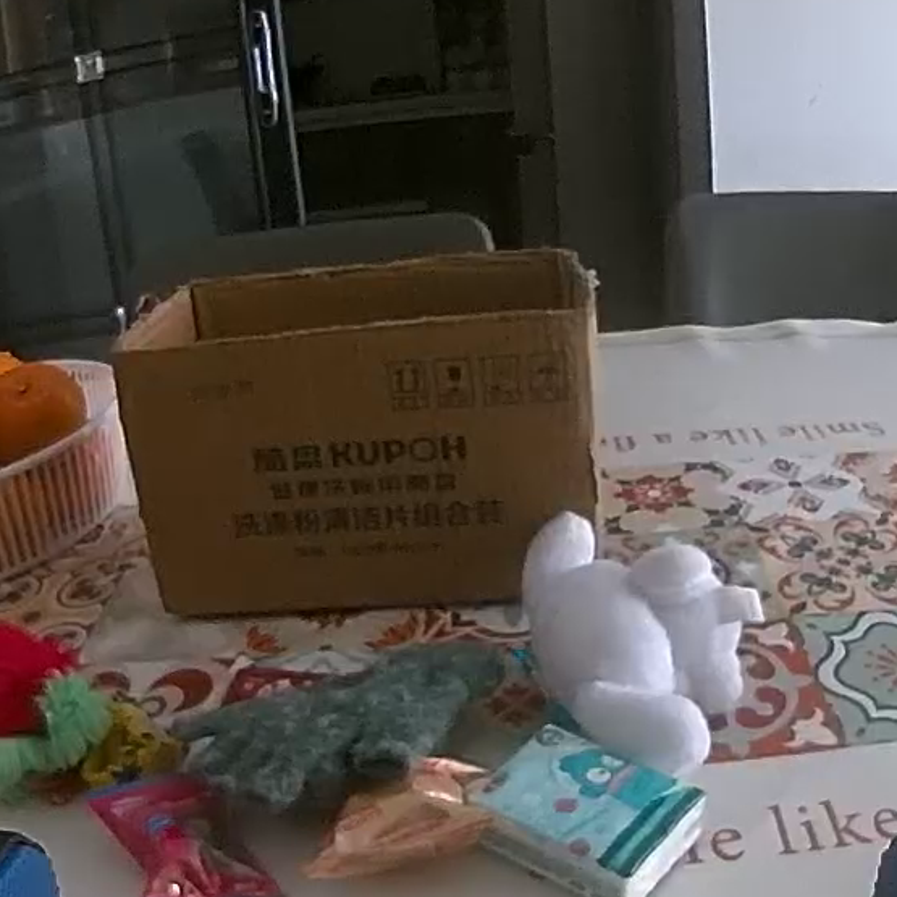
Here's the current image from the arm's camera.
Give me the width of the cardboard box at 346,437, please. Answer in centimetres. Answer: It's about 22.5 centimetres across.
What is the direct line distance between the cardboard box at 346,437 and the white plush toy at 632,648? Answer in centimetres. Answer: Best guess: 17.0 centimetres.
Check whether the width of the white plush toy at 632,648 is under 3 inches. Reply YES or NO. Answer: NO
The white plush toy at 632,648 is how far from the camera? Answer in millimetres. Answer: 390 millimetres, roughly.
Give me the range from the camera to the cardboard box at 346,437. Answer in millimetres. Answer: Approximately 464 millimetres.
